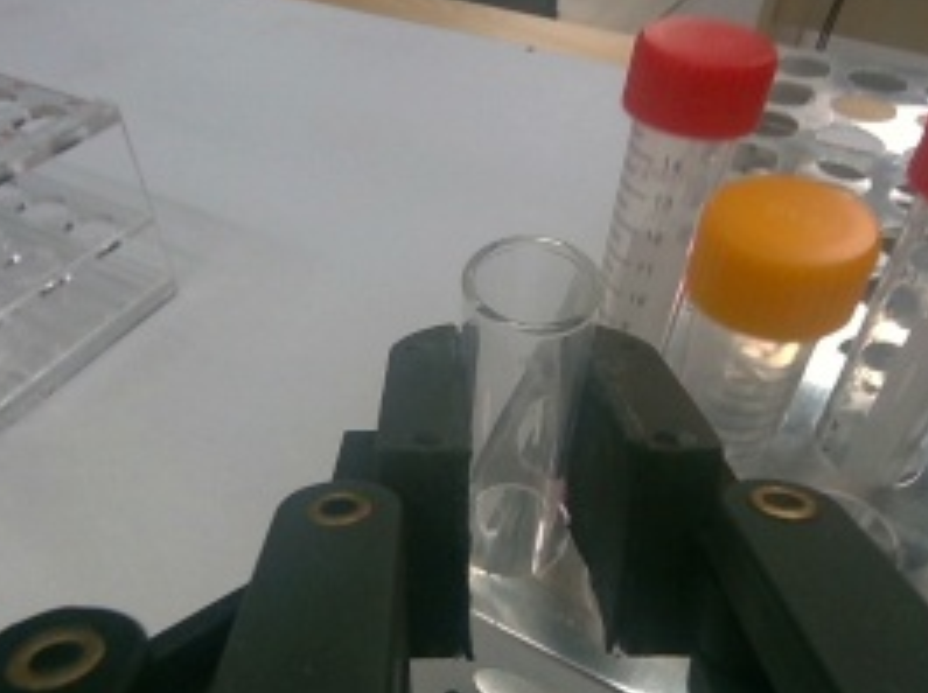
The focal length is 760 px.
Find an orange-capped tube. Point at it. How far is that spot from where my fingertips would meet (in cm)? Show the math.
Where the fingertips would meet: pixel (521, 443), depth ≈ 11.2 cm
Orange-capped tube: pixel (786, 253), depth ≈ 8.5 cm
Forward = object depth - fingertip depth = 8.5 - 11.2 = -2.7 cm
Right of the fingertips ≈ 2.8 cm
Down from the fingertips ≈ -2.3 cm
Total distance = √(forward² + right² + down²) = √((-2.7)² + 2.8² + (-2.3)²) = 4.5 cm
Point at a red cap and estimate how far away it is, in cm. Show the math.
Pixel: (702, 71)
Opposite edges: (631, 61), (763, 94)
Span in pixels = √((763 - 631)² + (94 - 61)²) = 136 px
Real span ≈ 2.0 cm
Distance = focal length · real span / span in pixels = 760 · 2.0 / 136 = 11.2 cm
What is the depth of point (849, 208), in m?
0.090
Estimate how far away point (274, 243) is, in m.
0.304
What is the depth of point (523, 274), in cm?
9.7
